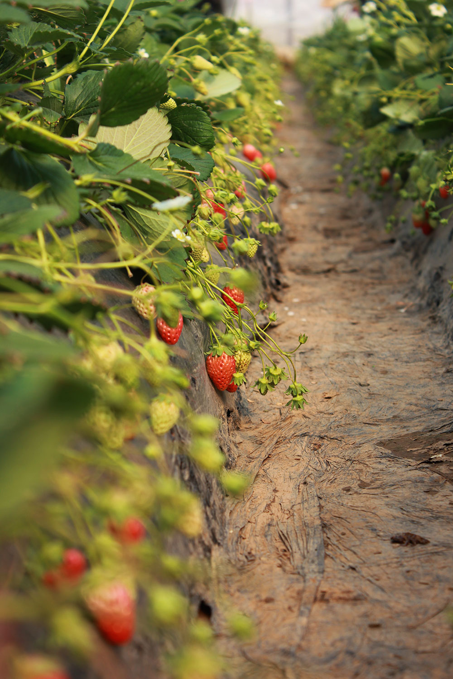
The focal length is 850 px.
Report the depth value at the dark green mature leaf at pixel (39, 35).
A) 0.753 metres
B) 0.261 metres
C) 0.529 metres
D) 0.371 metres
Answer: A) 0.753 metres
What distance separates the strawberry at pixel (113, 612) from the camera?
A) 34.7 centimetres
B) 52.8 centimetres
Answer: B) 52.8 centimetres
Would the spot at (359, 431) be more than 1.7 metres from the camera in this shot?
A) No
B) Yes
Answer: A) No
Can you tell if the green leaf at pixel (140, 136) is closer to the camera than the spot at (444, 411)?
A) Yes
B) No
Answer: A) Yes
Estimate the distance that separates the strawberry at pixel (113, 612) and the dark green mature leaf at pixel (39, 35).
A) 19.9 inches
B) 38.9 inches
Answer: A) 19.9 inches
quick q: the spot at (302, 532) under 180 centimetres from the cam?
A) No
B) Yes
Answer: B) Yes
